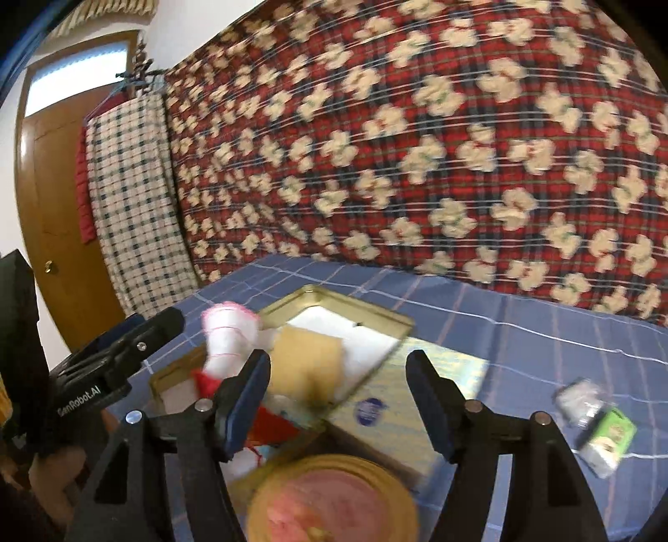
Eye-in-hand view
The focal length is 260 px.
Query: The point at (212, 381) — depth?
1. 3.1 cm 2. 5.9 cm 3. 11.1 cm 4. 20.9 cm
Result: 4.
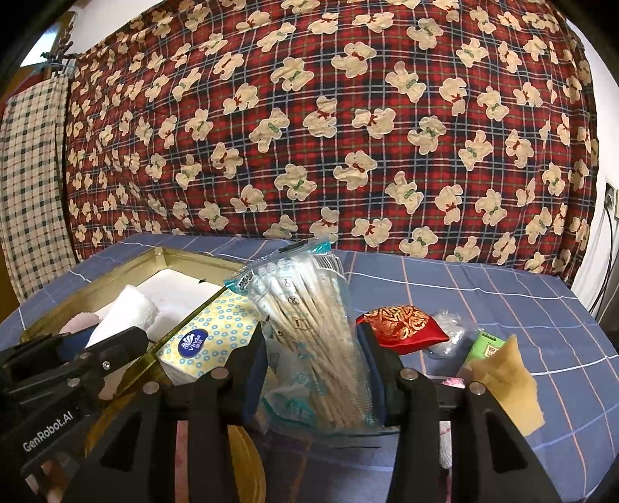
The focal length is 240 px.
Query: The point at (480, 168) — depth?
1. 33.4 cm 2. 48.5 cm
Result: 1.
